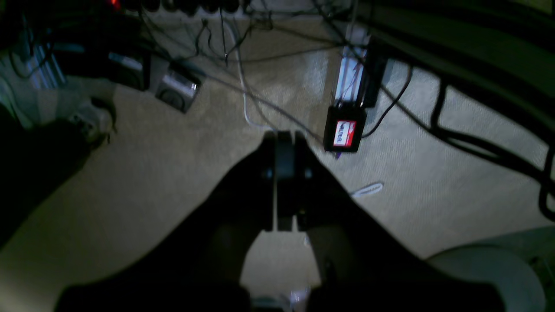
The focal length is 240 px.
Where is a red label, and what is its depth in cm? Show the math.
Location: (344, 134)
Edge pixels: (342, 147), (347, 120)
Size in the image = √((347 − 342)² + (147 − 120)²) = 27 px
Physical size ≈ 7.8 cm
Depth = focal length × physical size ÷ size in the image = 240 × 7.8 ÷ 27 = 69.3 cm
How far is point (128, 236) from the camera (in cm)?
105.0
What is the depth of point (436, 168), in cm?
82.1
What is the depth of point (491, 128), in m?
0.729
